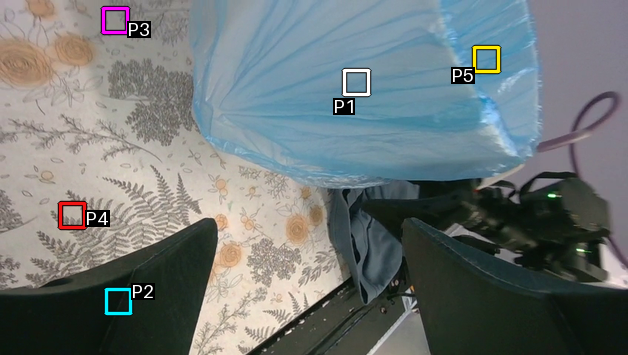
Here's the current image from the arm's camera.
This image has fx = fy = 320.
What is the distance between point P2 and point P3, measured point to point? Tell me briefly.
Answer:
My estimate is 13.1 inches.
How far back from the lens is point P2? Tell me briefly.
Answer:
Point P2 sits about 2.9 inches away.
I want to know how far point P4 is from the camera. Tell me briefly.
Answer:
The depth is 10.5 inches.
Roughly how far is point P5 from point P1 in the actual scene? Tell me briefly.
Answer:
That's roughly 7.1 inches.
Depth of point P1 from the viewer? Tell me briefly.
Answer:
Depth: 6.7 inches.
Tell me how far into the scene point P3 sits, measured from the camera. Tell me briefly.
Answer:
12.1 inches, roughly.
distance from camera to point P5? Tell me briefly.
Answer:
11.0 inches or so.
